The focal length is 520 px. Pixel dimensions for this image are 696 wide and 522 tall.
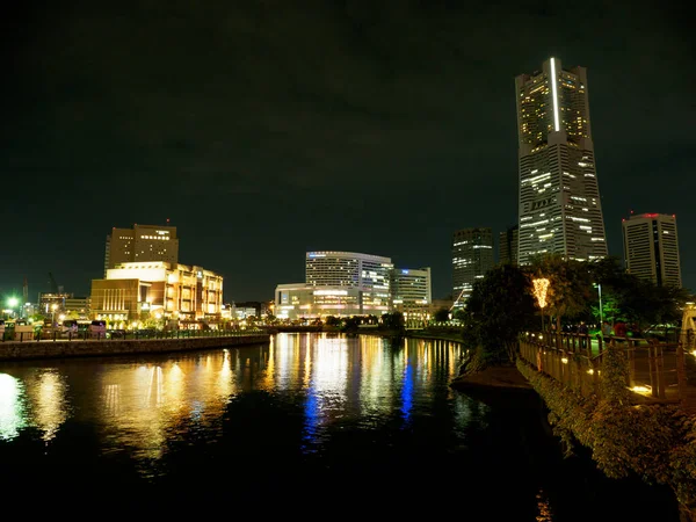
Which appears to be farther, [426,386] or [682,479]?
[426,386]

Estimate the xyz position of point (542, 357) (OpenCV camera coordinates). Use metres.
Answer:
(9.53, 4.75, 25.55)

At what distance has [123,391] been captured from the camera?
123 feet

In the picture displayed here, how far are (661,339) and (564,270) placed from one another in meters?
9.00

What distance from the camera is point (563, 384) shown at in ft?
63.5

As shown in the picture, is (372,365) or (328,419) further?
(372,365)

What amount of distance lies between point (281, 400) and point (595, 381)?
967 inches

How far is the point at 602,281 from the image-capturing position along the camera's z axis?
197ft

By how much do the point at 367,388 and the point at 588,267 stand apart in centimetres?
2985

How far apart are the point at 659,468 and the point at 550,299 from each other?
29.7 m

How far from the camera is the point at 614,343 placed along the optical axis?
1359cm

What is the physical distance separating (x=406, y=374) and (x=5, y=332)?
49.4 m

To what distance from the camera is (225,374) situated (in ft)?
170

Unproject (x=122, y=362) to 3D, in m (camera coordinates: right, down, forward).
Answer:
(-26.37, 11.86, 60.84)

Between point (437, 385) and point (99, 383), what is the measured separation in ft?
90.0

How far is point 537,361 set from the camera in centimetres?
2700

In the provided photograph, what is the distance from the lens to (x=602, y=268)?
6072cm

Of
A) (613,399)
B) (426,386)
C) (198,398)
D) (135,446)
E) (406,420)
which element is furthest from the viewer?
(426,386)

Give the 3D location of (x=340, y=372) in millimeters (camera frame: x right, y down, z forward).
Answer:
(-775, 11502, 53500)

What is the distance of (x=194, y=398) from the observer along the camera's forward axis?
35.5 meters

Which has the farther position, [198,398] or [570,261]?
[570,261]

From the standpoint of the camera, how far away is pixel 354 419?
28.8 meters

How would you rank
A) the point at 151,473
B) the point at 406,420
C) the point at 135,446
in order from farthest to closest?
the point at 406,420 → the point at 135,446 → the point at 151,473
